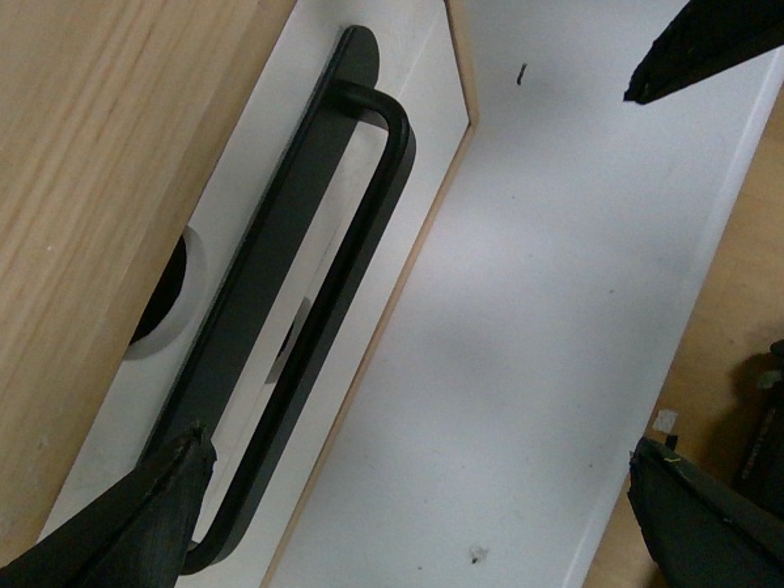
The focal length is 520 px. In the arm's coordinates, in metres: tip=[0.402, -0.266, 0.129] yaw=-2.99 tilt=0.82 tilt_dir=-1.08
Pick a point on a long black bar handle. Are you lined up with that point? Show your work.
Long black bar handle: at (369, 105)
Going straight down, the gripper lands at: (498, 443)
Error right in the image ≈ -0.021 m
Error up in the image ≈ 0.102 m
Image right, in the arm's axes = (cos(yaw), sin(yaw)) = (cos(-2.99), sin(-2.99)) = (-0.989, -0.151)
Image up, in the arm's axes = (-sin(yaw), cos(yaw)) = (0.151, -0.989)
Move = error right * image right + error up * image up = -0.021 * (-0.989, -0.151) + 0.102 * (0.151, -0.989) = (0.036, -0.098) m
Goal = tip + move = (0.402, -0.266) + (0.036, -0.098) = (0.438, -0.364) m
Distance to move = sqrt(0.036^2 + (-0.098)^2) = 0.104 m
Lined up (within 0.02 m)? 0.104 >= 0.02, so no
